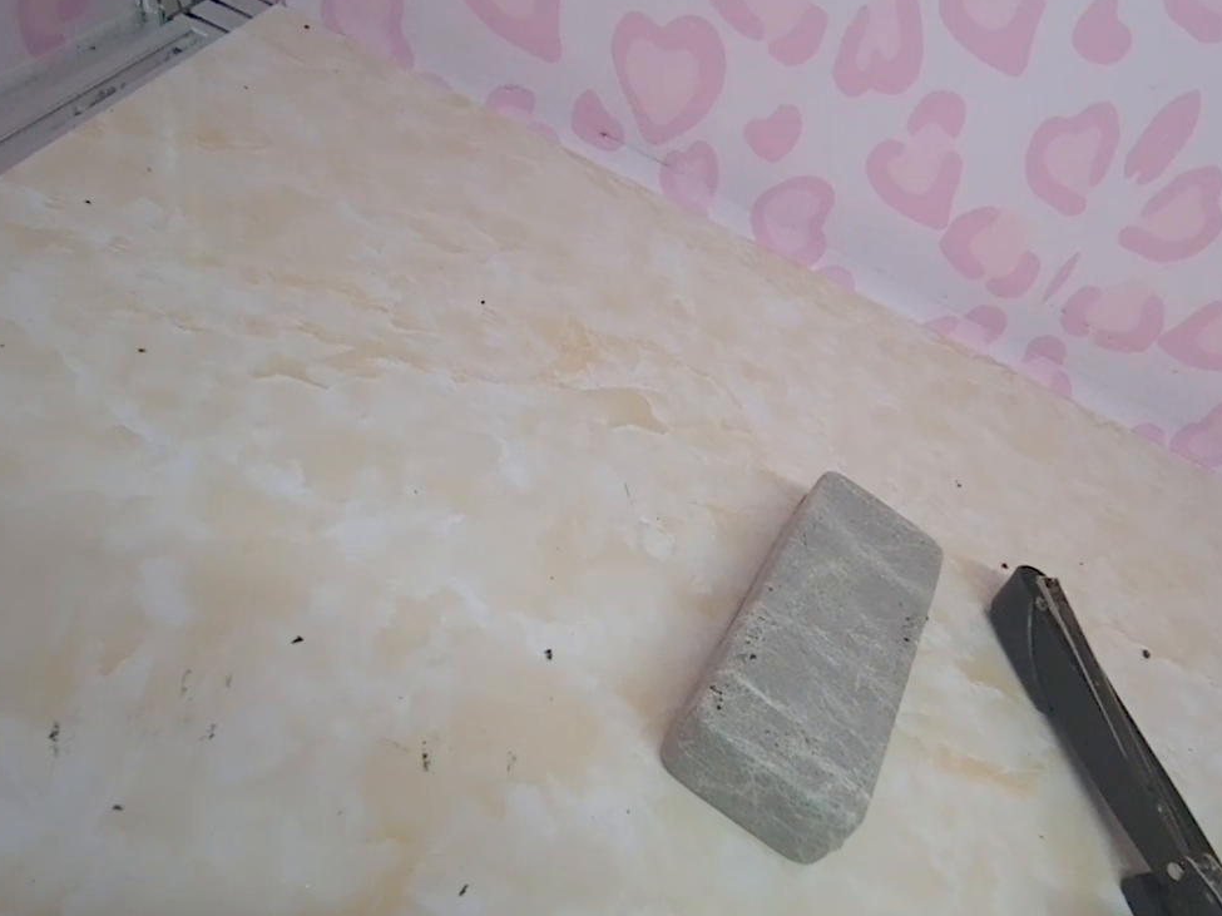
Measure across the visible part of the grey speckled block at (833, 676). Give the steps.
Actual size ≈ 6.7 cm
Edge pixels: (733, 620), (896, 712)
Size in pixels = sqrt((896 - 733)^2 + (712 - 620)^2) = 187 px
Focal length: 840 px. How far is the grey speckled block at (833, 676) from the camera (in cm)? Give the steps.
Depth = focal length * actual size / size in pixels = 840 * 6.7 / 187 = 30.1 cm
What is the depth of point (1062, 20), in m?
0.505
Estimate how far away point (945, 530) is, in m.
0.452
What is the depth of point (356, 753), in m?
0.252
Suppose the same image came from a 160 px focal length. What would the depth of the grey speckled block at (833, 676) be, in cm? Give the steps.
Depth = focal length * actual size / size in pixels = 160 * 6.7 / 187 = 5.7 cm
